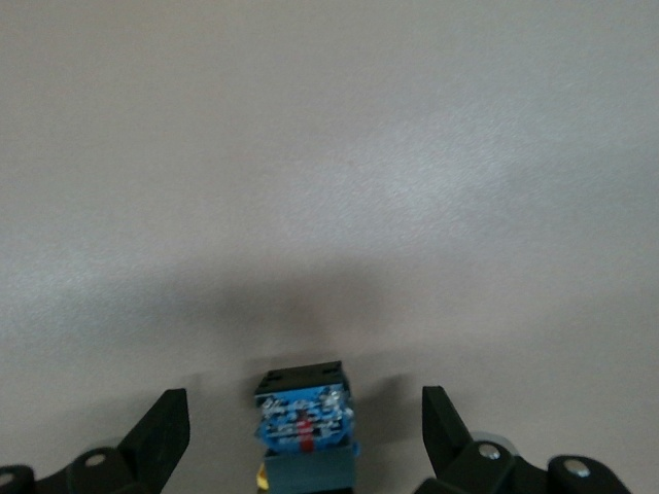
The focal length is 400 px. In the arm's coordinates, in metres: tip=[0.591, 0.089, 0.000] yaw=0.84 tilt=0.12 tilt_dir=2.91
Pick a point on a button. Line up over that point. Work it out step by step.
Button: pixel (305, 425)
Going straight down, the gripper lands at: (305, 393)
Offset right in the picture ≈ 0.002 m
Offset up in the picture ≈ -0.002 m
Picture right, in the arm's axes = (cos(yaw), sin(yaw)) = (cos(0.84), sin(0.84)) = (0.667, 0.745)
Picture up, in the arm's axes = (-sin(yaw), cos(yaw)) = (-0.745, 0.667)
Move = offset right * picture right + offset up * picture up = 0.002 * (0.667, 0.745) + (-0.002) * (-0.745, 0.667) = (0.003, 0.000) m
Target = tip + move = (0.591, 0.089) + (0.003, 0.000) = (0.594, 0.089) m
Distance to move = sqrt(0.003^2 + 0.000^2) = 0.003 m
Lined up already (within 0.02 m)? 0.003 < 0.02, so yes
